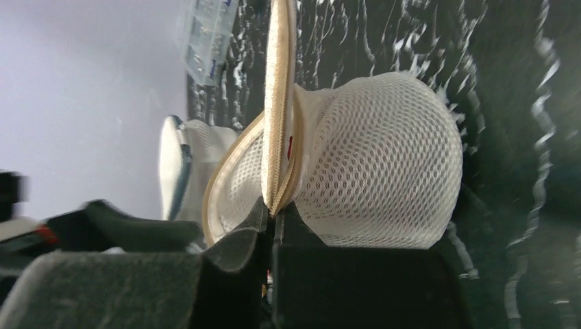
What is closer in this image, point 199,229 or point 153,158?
point 199,229

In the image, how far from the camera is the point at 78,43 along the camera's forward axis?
1.924 feet

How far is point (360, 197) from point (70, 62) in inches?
26.28

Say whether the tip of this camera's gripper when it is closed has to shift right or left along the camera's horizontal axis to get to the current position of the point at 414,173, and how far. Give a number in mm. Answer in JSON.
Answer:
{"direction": "right", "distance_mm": 82}

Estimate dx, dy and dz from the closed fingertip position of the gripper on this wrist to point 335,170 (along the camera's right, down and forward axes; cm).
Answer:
(3.3, -1.6, 1.8)

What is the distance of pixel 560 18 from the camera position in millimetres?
177

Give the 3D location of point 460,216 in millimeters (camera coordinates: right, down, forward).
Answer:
(131, 38, 227)

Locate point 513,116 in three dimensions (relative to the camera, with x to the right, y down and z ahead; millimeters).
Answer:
(149, -34, 197)

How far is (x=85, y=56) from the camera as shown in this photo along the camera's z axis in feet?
1.958

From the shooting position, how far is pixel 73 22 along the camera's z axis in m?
0.579

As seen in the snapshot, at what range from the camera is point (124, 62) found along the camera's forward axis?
2.095ft

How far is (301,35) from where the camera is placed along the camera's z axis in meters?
0.363

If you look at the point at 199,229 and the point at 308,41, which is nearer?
the point at 199,229

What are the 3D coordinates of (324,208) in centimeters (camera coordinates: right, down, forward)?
(1.9, 2.3, 16.9)

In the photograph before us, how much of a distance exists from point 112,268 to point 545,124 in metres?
0.238

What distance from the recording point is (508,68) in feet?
0.650

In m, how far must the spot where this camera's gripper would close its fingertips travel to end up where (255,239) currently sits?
0.062

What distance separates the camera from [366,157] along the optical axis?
17.1 cm

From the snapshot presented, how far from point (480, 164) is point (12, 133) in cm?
73.0

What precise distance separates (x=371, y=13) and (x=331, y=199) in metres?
0.208

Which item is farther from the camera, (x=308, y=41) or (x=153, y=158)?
(x=153, y=158)

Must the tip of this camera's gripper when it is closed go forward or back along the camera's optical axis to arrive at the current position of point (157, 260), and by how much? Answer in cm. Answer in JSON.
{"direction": "back", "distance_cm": 11.6}

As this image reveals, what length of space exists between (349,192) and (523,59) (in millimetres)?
147

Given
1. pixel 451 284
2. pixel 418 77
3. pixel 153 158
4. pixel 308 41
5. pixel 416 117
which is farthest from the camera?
pixel 153 158

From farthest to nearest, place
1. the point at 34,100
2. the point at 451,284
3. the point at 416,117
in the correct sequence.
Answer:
the point at 34,100
the point at 416,117
the point at 451,284

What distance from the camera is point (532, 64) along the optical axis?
188 millimetres

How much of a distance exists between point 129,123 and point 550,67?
70.4 centimetres
